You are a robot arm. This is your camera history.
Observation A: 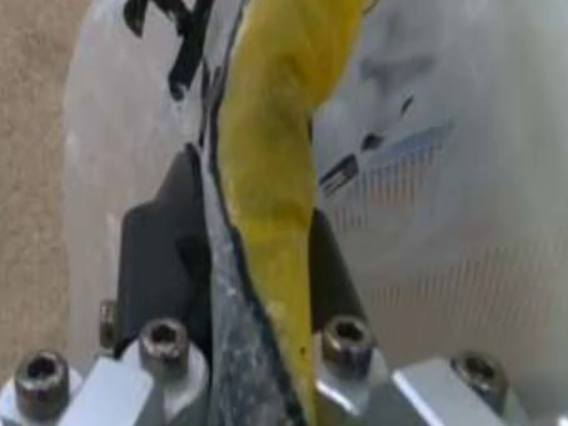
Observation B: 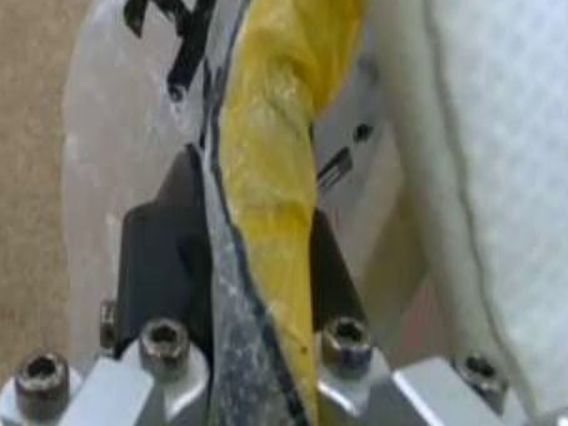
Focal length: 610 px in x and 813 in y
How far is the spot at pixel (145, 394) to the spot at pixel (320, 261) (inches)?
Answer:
1.8 in
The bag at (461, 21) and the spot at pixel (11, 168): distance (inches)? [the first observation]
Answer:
14.1 in
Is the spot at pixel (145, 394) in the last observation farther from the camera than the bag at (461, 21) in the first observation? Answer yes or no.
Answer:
No
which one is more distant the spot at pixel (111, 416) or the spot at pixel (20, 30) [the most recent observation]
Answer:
The spot at pixel (20, 30)
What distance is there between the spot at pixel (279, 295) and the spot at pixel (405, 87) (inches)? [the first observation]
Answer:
3.1 in
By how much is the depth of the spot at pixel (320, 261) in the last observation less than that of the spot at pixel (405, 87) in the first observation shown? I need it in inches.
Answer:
2.0 in
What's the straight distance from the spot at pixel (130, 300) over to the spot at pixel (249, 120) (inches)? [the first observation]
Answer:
1.2 in
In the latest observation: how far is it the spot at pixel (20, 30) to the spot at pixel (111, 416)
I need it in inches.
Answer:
20.6 in
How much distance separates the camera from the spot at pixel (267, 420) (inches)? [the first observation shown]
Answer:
3.8 in
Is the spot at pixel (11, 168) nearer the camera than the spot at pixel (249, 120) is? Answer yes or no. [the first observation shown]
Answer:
No
